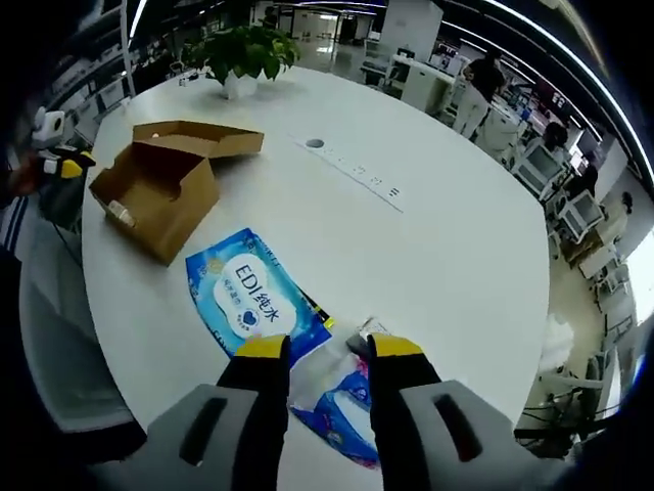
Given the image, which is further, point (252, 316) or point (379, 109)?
point (379, 109)

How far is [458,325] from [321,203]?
0.30m

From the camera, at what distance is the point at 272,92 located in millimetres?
645

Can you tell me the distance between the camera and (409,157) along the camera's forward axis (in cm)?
48.4

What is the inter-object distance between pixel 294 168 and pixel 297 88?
541mm

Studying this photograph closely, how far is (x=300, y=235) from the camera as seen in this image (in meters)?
0.32

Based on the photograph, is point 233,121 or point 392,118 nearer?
point 233,121

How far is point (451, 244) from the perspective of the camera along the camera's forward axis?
13.80 inches

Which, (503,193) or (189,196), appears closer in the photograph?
(189,196)

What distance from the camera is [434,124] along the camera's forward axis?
25.89 inches

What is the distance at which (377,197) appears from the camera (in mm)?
387

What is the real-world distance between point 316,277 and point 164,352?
246 mm

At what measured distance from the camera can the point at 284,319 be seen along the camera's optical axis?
21.8 cm

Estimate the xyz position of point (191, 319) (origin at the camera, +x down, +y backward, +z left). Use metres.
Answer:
(0.104, -0.232, 0.182)

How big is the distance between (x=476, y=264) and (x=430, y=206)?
14.9 cm

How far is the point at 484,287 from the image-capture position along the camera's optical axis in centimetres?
30.9

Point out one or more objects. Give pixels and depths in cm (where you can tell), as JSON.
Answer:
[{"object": "long socket strip", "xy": [358, 169], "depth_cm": 42.5}, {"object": "box", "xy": [164, 184], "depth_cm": 34.7}, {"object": "small white carton", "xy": [366, 332]}, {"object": "blue wipes pack", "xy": [249, 302], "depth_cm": 22.0}, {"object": "blue floral soft pack", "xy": [342, 409], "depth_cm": 15.6}]

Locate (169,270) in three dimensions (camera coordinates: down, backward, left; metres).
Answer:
(0.044, -0.261, 0.242)
